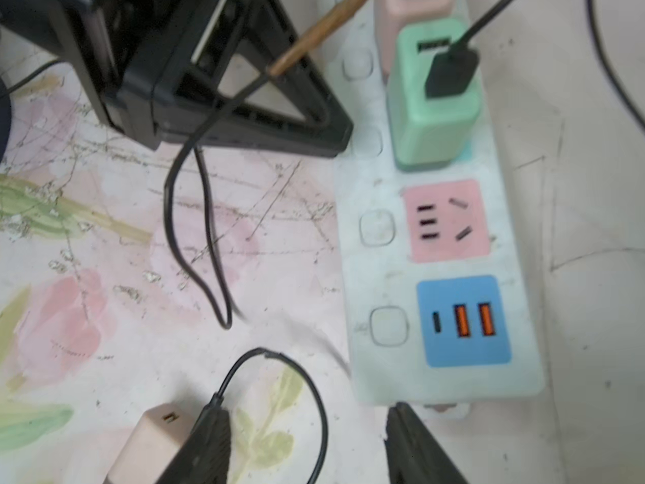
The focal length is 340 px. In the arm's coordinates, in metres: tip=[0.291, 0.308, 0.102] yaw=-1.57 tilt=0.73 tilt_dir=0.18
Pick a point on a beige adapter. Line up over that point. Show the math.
Beige adapter: pixel (142, 458)
Going straight down, the gripper lands at: (332, 378)
Error right in the image ≈ -0.092 m
Error up in the image ≈ -0.035 m
Image right, in the arm's axes = (cos(yaw), sin(yaw)) = (cos(-1.57), sin(-1.57)) = (0.001, -1.000)
Image up, in the arm's axes = (-sin(yaw), cos(yaw)) = (1.000, 0.001)
Move = error right × image right + error up × image up = -0.092 × (0.001, -1.000) + (-0.035) × (1.000, 0.001) = (-0.035, 0.092) m
Goal = tip + move = (0.291, 0.308) + (-0.035, 0.092) = (0.256, 0.400) m
Distance to move = √((-0.035)² + 0.092²) = 0.098 m
Already lined up (within 0.02 m)? 0.098 ≥ 0.02, so no
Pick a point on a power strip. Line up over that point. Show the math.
Power strip: pixel (445, 267)
Going straight down, the gripper lands at: (332, 378)
Error right in the image ≈ 0.054 m
Error up in the image ≈ 0.049 m
Image right, in the arm's axes = (cos(yaw), sin(yaw)) = (cos(-1.57), sin(-1.57)) = (0.001, -1.000)
Image up, in the arm's axes = (-sin(yaw), cos(yaw)) = (1.000, 0.001)
Move = error right × image right + error up × image up = 0.054 × (0.001, -1.000) + 0.049 × (1.000, 0.001) = (0.049, -0.054) m
Goal = tip + move = (0.291, 0.308) + (0.049, -0.054) = (0.340, 0.254) m
Distance to move = √(0.049² + (-0.054)²) = 0.073 m
Already lined up (within 0.02 m)? 0.073 ≥ 0.02, so no
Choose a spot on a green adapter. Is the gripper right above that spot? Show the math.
Green adapter: pixel (433, 103)
Going straight down, the gripper lands at: (332, 378)
Error right in the image ≈ 0.045 m
Error up in the image ≈ 0.097 m
Image right, in the arm's axes = (cos(yaw), sin(yaw)) = (cos(-1.57), sin(-1.57)) = (0.001, -1.000)
Image up, in the arm's axes = (-sin(yaw), cos(yaw)) = (1.000, 0.001)
Move = error right × image right + error up × image up = 0.045 × (0.001, -1.000) + 0.097 × (1.000, 0.001) = (0.097, -0.045) m
Goal = tip + move = (0.291, 0.308) + (0.097, -0.045) = (0.388, 0.263) m
Distance to move = √(0.097² + (-0.045)²) = 0.107 m
Lined up (within 0.02 m)? 0.107 ≥ 0.02, so no
